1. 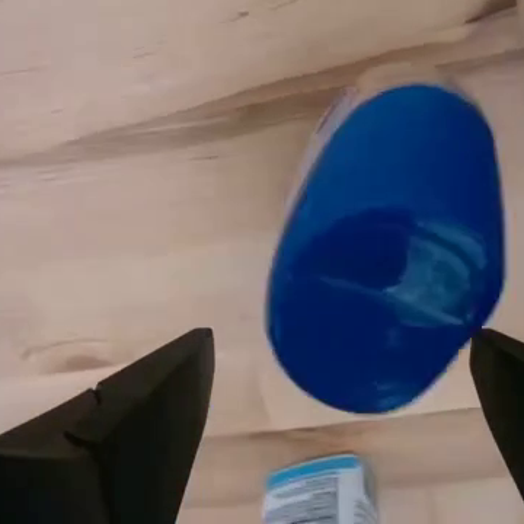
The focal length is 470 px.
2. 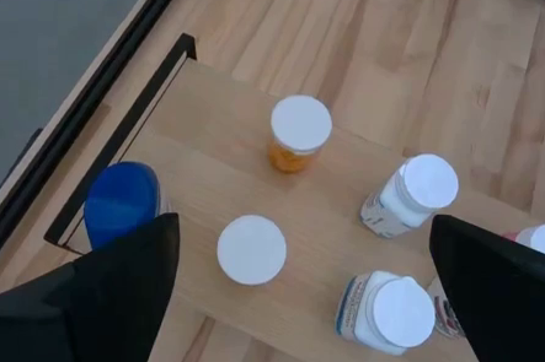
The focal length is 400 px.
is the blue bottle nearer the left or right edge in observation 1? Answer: right
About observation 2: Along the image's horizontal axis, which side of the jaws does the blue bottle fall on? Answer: left
